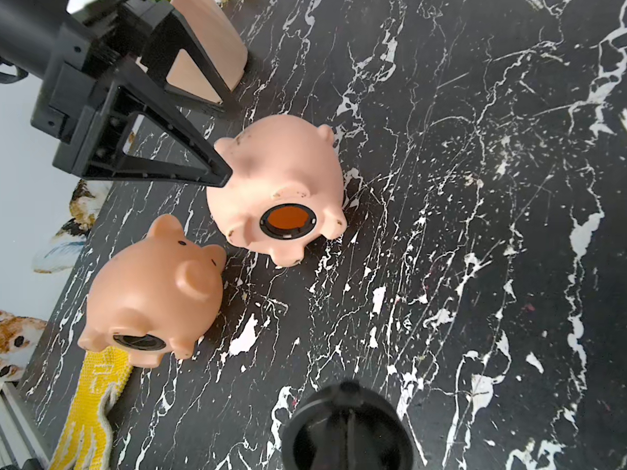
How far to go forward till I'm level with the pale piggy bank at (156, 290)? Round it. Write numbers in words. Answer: eighteen centimetres
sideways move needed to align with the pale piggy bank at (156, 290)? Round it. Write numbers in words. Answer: left by seventeen centimetres
